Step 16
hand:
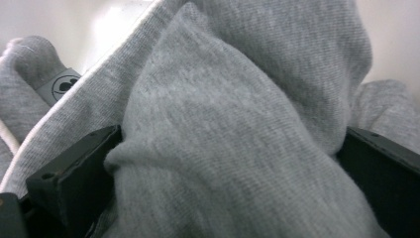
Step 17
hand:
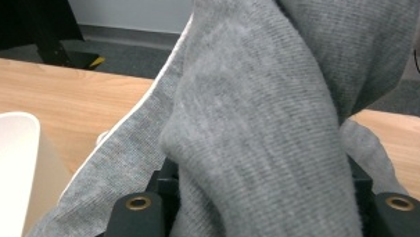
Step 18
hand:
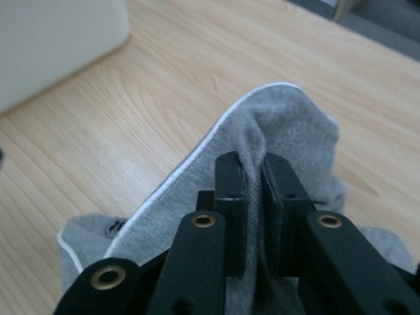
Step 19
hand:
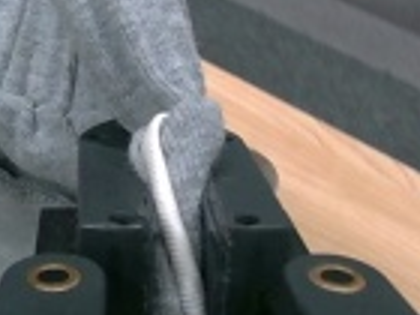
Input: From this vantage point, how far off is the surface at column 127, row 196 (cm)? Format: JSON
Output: {"result_cm": 8.4}
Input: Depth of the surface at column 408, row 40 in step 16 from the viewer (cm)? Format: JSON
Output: {"result_cm": 14.9}
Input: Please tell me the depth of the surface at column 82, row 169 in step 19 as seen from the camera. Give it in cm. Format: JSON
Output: {"result_cm": 9.1}
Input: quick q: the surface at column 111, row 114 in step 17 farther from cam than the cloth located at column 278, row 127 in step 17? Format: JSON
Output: {"result": true}
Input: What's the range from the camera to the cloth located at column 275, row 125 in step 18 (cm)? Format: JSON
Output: {"result_cm": 11.5}
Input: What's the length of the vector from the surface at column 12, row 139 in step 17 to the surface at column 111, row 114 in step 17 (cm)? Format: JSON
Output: {"result_cm": 13.4}
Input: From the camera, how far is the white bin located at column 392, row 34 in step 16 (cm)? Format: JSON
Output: {"result_cm": 15.1}
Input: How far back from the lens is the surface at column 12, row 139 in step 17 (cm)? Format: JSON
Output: {"result_cm": 30.4}
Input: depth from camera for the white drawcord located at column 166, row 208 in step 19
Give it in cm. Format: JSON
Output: {"result_cm": 8.8}
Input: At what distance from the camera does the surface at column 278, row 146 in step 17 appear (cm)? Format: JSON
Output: {"result_cm": 5.9}
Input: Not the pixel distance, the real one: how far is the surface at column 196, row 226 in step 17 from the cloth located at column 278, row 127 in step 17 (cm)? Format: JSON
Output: {"result_cm": 3.0}
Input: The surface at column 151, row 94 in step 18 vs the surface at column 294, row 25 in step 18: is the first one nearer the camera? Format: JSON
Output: {"result": true}
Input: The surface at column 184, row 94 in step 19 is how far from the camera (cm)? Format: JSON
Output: {"result_cm": 9.7}
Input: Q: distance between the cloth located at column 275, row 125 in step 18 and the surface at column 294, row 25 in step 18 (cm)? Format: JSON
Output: {"result_cm": 28.2}
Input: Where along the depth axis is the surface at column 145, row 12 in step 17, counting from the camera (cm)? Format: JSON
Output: {"result_cm": 164.4}
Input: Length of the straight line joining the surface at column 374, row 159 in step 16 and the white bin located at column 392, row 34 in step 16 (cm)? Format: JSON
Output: {"result_cm": 13.4}
